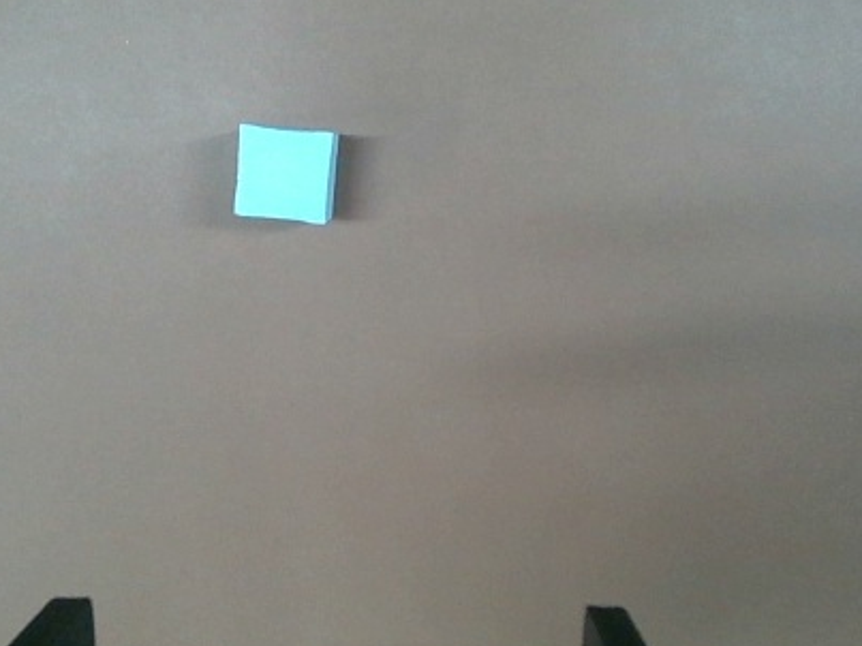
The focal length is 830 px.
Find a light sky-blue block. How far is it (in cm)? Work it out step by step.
Location: (287, 170)
Edges: (238, 170), (334, 178)
Size in the image = √((334 − 238)² + (178 − 170)²) = 96 px
Actual size ≈ 6.2 cm
Depth = focal length × actual size ÷ size in the image = 830 × 6.2 ÷ 96 = 53.6 cm
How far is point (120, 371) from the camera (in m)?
0.622
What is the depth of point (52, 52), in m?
0.572
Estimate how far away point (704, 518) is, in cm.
65.0
